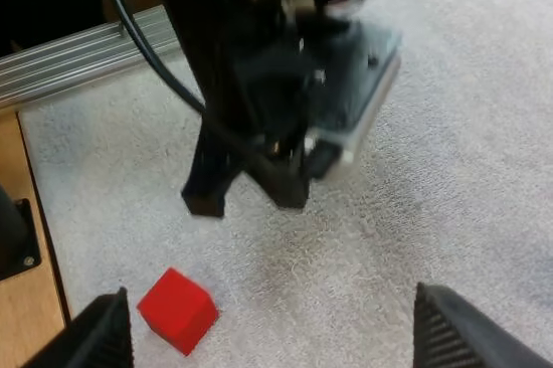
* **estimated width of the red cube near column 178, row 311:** 5.2 cm
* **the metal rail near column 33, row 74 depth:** 66.9 cm
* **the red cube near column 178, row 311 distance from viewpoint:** 43.3 cm
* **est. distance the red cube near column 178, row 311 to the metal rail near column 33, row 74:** 35.7 cm
